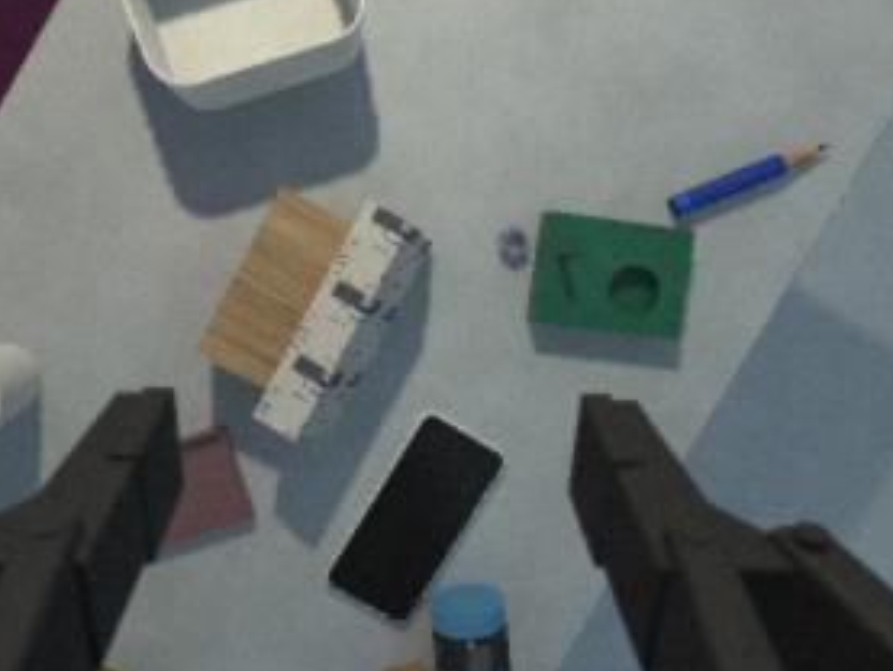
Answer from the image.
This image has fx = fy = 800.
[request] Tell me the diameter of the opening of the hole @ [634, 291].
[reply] roughly 37 mm
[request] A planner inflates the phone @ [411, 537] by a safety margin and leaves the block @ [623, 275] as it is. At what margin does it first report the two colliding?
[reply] roughly 90 mm
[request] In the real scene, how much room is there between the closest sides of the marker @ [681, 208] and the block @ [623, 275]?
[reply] roughly 9 mm
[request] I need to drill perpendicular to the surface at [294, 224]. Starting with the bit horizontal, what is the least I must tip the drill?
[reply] roughly 90 deg
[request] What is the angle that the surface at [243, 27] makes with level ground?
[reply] roughly 0 deg
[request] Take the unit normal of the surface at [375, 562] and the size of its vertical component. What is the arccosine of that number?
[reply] roughly 0 deg
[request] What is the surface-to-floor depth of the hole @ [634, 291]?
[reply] roughly 15 mm
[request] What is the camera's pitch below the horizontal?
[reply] roughly 81 deg
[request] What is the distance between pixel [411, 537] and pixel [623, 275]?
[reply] roughly 239 mm
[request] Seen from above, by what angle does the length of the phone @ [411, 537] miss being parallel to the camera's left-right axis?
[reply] roughly 58 deg
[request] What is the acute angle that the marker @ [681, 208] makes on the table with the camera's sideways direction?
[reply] roughly 21 deg
